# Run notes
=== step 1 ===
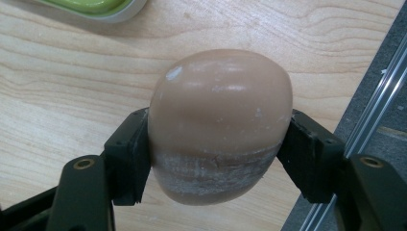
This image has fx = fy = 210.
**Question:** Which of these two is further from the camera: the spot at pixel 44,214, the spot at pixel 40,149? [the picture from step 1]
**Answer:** spot at pixel 40,149

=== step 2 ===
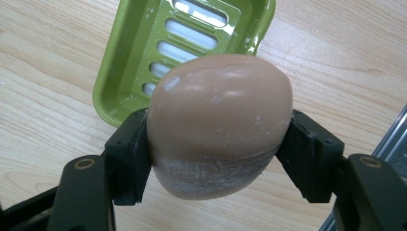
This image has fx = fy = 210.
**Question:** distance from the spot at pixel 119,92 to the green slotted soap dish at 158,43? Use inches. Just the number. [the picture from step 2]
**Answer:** 2

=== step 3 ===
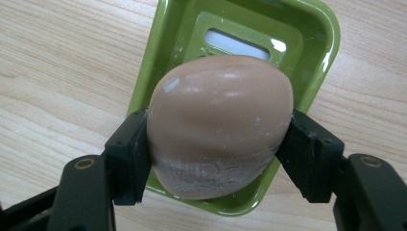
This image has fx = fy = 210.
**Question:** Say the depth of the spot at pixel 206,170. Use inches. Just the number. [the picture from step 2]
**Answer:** 3

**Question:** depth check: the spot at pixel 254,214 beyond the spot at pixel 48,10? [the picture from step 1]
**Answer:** Yes.

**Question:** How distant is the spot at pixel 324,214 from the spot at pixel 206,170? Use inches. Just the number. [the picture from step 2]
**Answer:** 7

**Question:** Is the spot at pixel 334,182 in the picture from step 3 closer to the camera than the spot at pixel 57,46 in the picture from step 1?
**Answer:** Yes.

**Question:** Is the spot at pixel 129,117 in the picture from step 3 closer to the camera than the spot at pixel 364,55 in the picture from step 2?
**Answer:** Yes.

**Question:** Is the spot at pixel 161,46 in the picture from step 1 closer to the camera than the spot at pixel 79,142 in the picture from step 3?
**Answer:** Yes.

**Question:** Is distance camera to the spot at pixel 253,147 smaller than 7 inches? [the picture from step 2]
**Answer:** Yes.

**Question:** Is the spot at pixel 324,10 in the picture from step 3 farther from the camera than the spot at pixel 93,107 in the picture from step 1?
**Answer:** No.

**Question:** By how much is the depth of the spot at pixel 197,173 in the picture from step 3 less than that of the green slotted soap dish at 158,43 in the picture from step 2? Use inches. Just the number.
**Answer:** 3

